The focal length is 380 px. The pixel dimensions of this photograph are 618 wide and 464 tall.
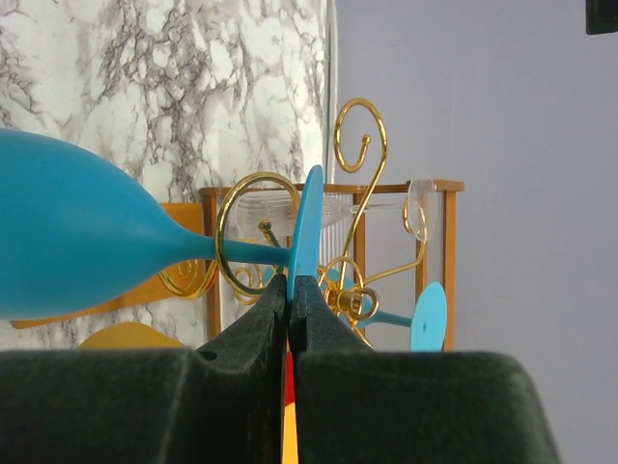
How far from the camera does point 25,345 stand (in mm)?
380

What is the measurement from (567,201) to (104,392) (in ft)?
2.085

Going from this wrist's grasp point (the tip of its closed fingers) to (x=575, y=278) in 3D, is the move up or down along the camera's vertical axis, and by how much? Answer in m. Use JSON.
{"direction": "down", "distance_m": 0.045}

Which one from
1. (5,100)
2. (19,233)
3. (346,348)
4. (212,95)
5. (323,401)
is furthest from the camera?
(212,95)

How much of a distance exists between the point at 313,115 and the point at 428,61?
8.82 inches

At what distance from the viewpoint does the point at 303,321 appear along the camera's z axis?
95mm

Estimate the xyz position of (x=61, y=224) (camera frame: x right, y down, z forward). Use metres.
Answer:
(-0.078, -0.003, 0.118)

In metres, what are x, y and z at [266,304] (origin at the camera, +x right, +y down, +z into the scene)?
(-0.013, 0.020, 0.109)

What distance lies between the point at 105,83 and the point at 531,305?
645 mm

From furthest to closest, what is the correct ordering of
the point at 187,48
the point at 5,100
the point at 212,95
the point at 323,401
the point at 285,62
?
the point at 285,62 > the point at 212,95 > the point at 187,48 > the point at 5,100 > the point at 323,401

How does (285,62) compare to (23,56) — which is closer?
(23,56)

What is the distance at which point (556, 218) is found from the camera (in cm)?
54.4

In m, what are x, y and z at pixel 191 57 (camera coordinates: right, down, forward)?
(-0.163, -0.240, 0.515)

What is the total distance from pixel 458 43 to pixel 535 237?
34.1cm

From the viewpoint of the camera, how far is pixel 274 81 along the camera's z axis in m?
0.639

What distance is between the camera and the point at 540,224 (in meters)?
0.557

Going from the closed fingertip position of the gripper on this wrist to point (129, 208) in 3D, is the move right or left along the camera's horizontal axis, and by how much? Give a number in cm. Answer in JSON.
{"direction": "left", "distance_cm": 5.6}

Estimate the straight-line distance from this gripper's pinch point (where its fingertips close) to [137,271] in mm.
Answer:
57

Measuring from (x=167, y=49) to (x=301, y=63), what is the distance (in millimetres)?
274

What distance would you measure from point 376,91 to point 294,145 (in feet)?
0.646

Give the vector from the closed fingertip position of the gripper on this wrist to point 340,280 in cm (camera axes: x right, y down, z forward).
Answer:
(2.6, 1.3, 10.4)

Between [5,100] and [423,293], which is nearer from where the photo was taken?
[423,293]

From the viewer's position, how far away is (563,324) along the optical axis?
540mm

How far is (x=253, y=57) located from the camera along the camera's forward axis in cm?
60.0

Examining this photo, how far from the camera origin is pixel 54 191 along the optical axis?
0.119m

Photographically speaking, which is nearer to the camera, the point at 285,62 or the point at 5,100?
the point at 5,100

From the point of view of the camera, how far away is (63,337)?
406mm
